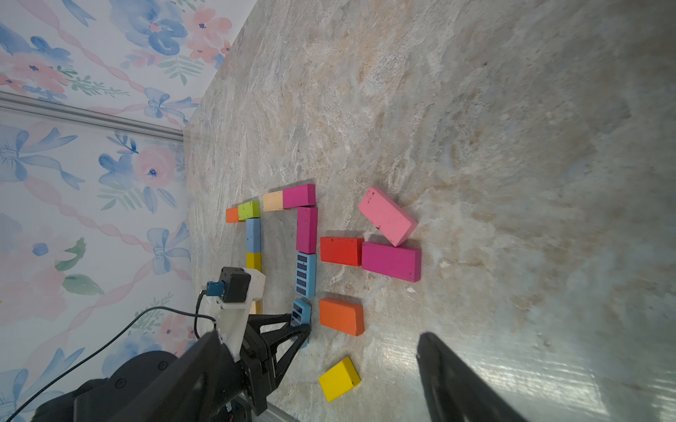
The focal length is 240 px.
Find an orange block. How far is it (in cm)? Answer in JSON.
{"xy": [341, 315], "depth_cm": 28.8}
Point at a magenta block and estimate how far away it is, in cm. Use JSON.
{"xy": [398, 262], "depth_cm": 23.7}
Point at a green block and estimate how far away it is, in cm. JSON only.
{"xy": [250, 210], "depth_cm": 45.4}
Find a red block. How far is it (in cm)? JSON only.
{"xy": [341, 249], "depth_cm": 29.0}
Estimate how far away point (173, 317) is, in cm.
75.9
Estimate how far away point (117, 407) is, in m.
0.171
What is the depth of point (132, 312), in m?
0.695
